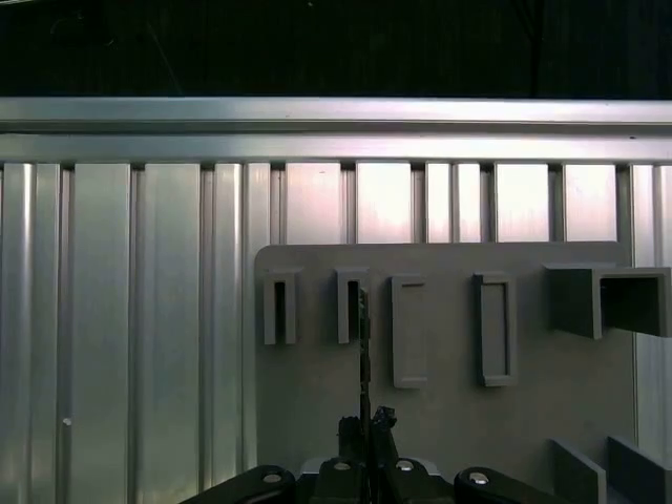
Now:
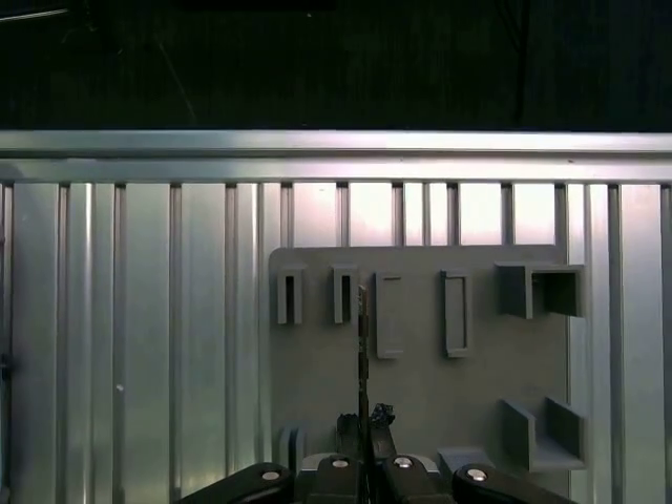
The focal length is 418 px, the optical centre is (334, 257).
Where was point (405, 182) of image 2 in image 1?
[428, 162]
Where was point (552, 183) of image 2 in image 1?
[613, 164]
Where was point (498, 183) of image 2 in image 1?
[544, 164]
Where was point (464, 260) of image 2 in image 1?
[504, 262]
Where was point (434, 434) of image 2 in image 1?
hidden
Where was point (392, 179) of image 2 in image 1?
[411, 158]
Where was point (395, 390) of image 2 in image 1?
[415, 427]
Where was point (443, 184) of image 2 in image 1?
[475, 165]
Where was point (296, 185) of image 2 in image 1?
[290, 166]
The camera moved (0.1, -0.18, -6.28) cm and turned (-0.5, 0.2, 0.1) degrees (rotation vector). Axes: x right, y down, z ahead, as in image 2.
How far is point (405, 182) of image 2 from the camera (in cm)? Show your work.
Same point in image 1: (428, 162)
Lens distortion: small
Without the rotation = (428, 162) rotated by (0.5, -0.2, -0.1) degrees = (426, 158)
Parallax in y = 158 - 182 = -24 px
Pixels from centre = 158 - 257 = -99 px
Depth = (focal length * move down - pixels from centre * move ahead) / parallax = (418 * (-0.18) - (-99) * (-6.28)) / (-24) = (-75.24 - 621.72) / (-24) = -696.96 / (-24) = 29.0 cm
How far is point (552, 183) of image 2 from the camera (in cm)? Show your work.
Same point in image 1: (613, 164)
Lens distortion: small
Without the rotation = (613, 164) rotated by (0.5, -0.2, -0.1) degrees = (611, 160)
Parallax in x = 611 - 552 = 59 px
Pixels from centre = 611 - 334 = 277 px
Depth = (focal length * move right - pixels from centre * move ahead) / parallax = (418 * 0.1 - 277 * (-6.28)) / 59 = (41.8 - (-1739.56)) / 59 = 1781.36 / 59 = 30.2 cm
